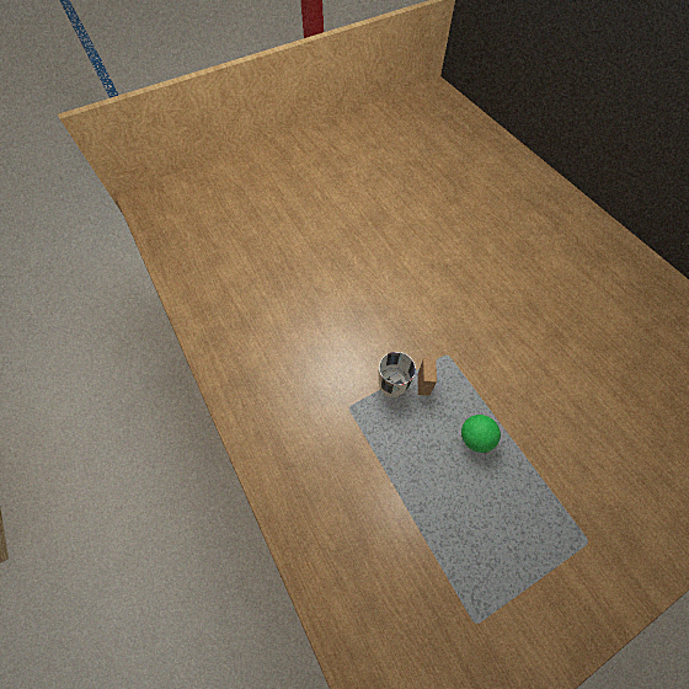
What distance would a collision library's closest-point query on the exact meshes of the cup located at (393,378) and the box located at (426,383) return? about 0.6 inches
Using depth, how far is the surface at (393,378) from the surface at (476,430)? about 7.4 inches
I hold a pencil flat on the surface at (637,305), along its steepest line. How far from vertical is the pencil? about 90 degrees
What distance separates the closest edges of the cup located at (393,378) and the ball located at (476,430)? about 4.6 inches
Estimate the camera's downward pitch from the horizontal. about 62 degrees
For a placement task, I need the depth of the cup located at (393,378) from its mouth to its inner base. about 3.0 inches
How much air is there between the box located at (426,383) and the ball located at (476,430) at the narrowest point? about 3.2 inches
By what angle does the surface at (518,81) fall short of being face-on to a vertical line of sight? about 90 degrees
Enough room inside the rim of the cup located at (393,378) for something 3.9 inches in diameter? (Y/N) N
